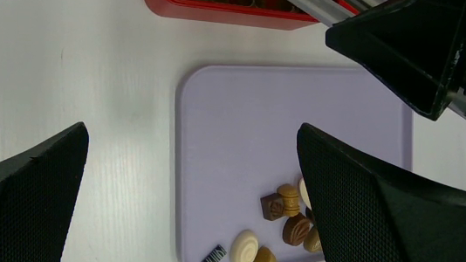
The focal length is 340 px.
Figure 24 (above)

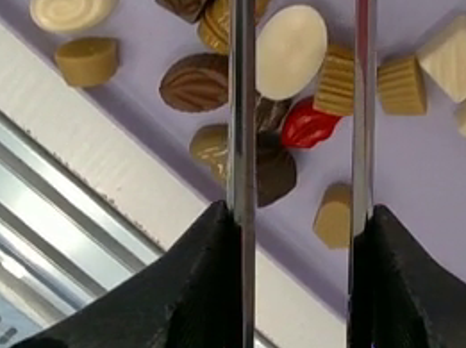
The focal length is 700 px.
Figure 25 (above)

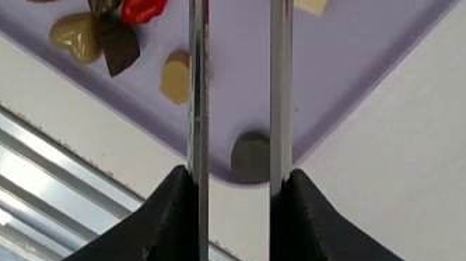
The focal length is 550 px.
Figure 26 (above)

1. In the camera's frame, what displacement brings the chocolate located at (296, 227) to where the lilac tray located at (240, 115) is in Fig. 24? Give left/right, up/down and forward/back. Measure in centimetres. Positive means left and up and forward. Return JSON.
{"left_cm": 6.3, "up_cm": 12.1, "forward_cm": -0.8}
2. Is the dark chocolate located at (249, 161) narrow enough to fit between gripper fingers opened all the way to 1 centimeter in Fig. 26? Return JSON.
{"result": false}
